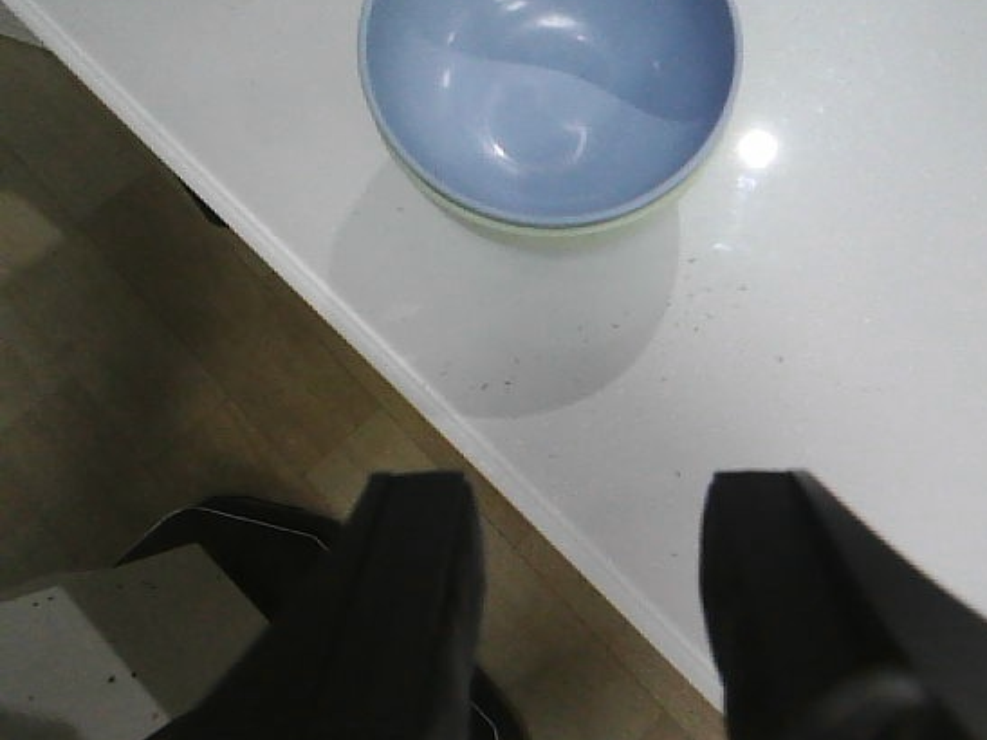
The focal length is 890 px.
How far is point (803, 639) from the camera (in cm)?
8.1
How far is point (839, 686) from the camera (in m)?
0.076
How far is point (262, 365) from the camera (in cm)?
115.8
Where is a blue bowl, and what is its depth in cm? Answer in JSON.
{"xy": [551, 29], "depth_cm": 37.1}
